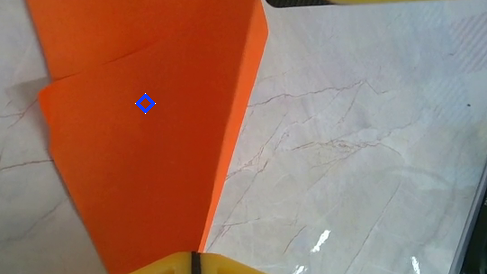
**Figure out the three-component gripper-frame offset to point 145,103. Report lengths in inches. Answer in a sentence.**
You'd move 0.6 inches left, 1.5 inches up and 1.1 inches forward.

